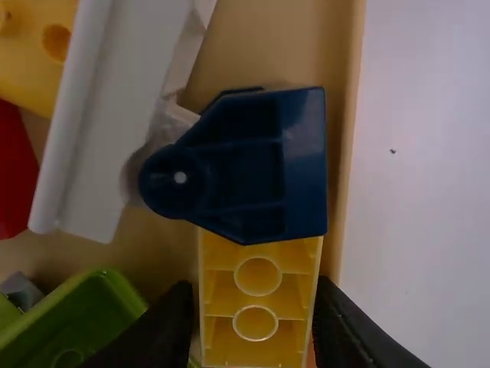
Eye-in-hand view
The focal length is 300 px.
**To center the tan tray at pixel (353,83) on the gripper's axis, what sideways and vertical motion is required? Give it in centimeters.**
right by 2.9, up by 6.2

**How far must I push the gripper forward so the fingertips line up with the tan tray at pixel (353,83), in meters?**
0.021

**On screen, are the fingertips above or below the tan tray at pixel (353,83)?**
below

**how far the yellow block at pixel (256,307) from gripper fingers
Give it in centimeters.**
1.1

